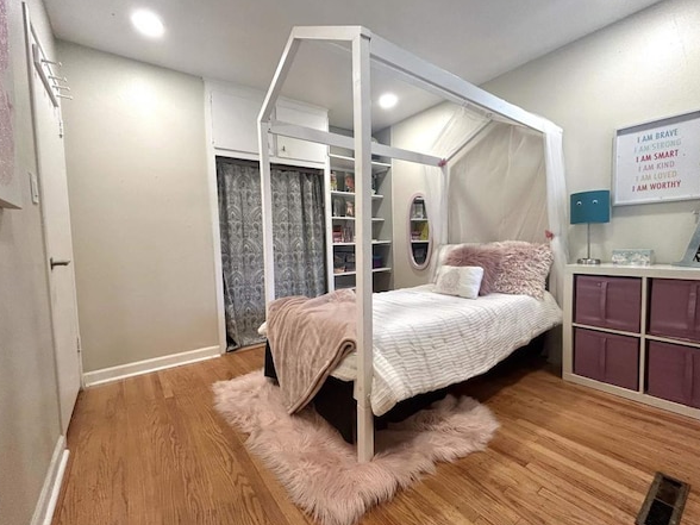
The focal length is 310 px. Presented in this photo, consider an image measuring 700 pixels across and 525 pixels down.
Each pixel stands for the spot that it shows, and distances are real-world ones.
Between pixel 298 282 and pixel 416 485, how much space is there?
2446 mm

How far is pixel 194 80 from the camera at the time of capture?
273cm

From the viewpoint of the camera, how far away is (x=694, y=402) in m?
1.74

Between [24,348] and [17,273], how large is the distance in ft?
0.91

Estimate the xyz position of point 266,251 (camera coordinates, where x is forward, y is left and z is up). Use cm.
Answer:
(219, 60, 8)

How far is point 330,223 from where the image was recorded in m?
3.57

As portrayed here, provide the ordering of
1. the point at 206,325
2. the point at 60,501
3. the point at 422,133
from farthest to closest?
the point at 422,133
the point at 206,325
the point at 60,501

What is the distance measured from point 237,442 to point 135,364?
58.1 inches

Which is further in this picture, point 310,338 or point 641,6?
point 641,6

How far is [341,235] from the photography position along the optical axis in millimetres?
3891

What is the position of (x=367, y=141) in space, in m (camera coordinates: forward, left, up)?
(1.32, -0.07, 0.52)

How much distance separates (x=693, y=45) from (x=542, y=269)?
1.61 m

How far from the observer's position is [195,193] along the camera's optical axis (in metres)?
2.76

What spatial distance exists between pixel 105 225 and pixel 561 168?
3.65 metres

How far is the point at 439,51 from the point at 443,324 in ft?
7.29

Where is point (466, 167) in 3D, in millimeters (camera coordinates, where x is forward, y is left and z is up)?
(3167, -1197, 983)

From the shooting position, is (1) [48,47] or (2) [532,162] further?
(2) [532,162]

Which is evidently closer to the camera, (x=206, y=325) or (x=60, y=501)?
(x=60, y=501)

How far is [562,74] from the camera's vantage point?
2.49 m

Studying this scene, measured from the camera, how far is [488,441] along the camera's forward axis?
158 cm

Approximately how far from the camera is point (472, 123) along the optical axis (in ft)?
9.86

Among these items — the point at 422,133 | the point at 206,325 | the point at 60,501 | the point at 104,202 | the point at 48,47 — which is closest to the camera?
the point at 60,501

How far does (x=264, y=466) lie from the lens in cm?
144
